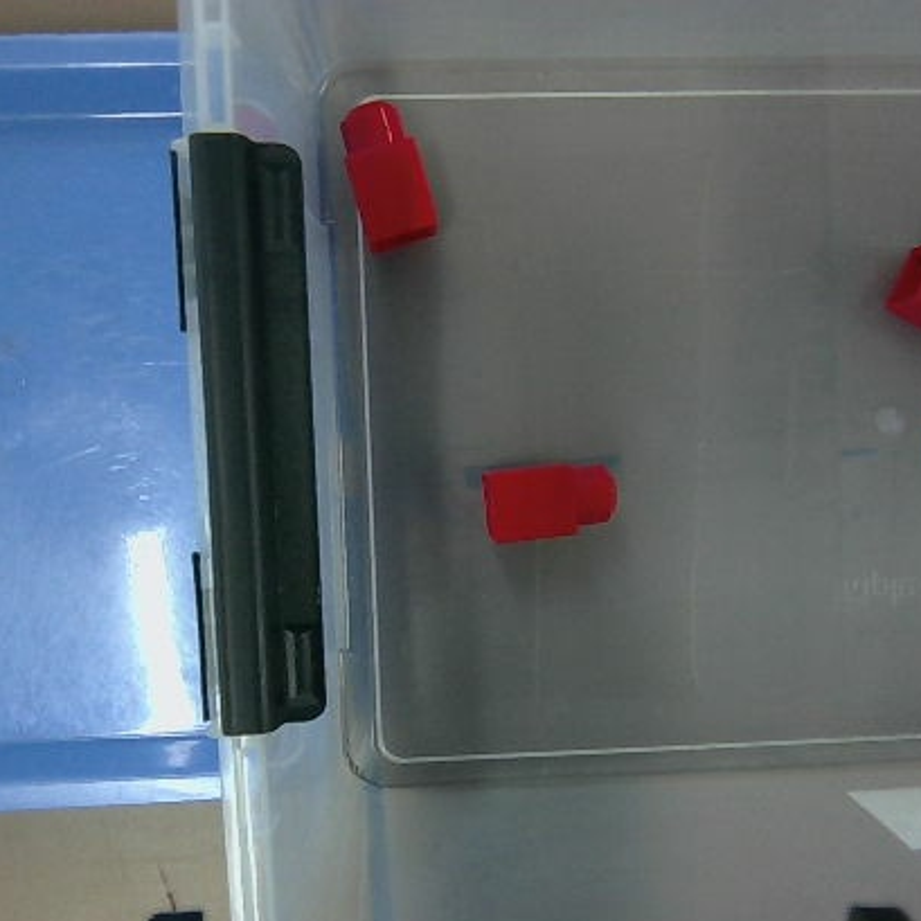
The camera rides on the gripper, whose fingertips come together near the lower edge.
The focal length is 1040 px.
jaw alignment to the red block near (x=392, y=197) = 3.7 cm left, then 17.4 cm up
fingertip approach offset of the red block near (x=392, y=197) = 29.9 cm
